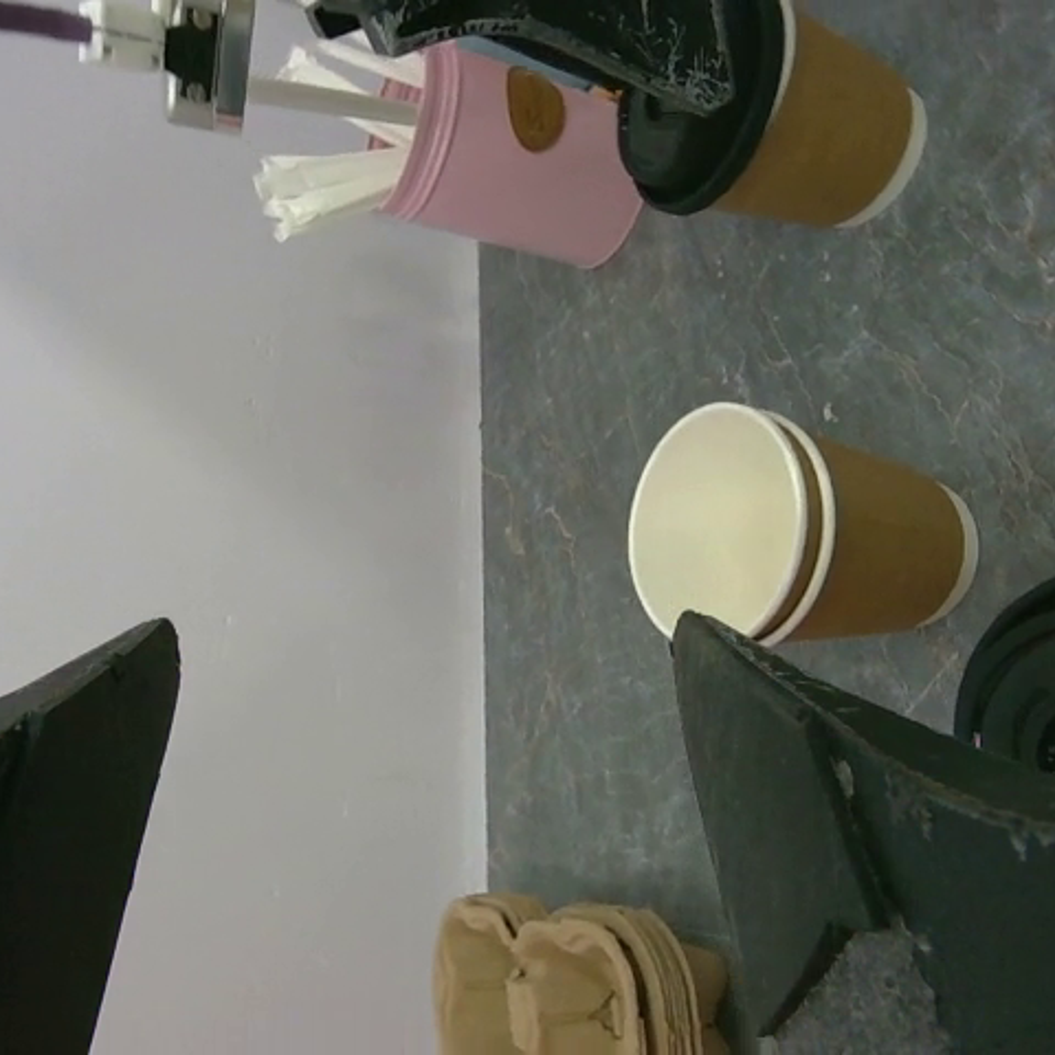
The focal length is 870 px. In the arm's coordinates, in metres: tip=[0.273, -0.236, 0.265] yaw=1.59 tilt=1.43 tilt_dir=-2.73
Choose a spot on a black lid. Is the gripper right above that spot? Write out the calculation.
Black lid: at (1045, 680)
Where the gripper would land: (1010, 668)
Gap right in the picture ≈ 0.007 m
Gap up in the picture ≈ -0.004 m
Picture right, in the arm's axes = (cos(yaw), sin(yaw)) = (cos(1.59), sin(1.59)) = (-0.019, 1.000)
Picture up, in the arm's axes = (-sin(yaw), cos(yaw)) = (-1.000, -0.019)
Move = gap right · picture right + gap up · picture up = 0.007 · (-0.019, 1.000) + (-0.004) · (-1.000, -0.019) = (0.004, 0.007) m
Goal = tip + move = (0.273, -0.236) + (0.004, 0.007) = (0.277, -0.229) m
Length of the move = √(0.004² + 0.007²) = 0.008 m
Lined up (within 0.02 m)? 0.008 < 0.02, so yes
